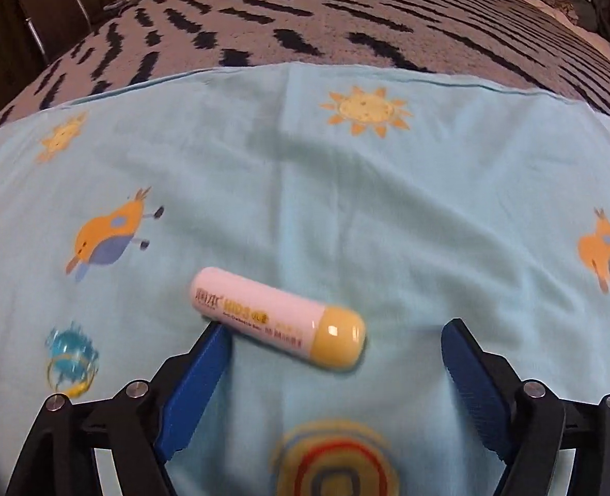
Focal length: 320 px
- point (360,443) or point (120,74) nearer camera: point (360,443)
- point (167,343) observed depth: 117 mm
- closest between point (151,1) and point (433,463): point (433,463)
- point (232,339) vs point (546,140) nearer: point (232,339)
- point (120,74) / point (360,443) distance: 440 mm
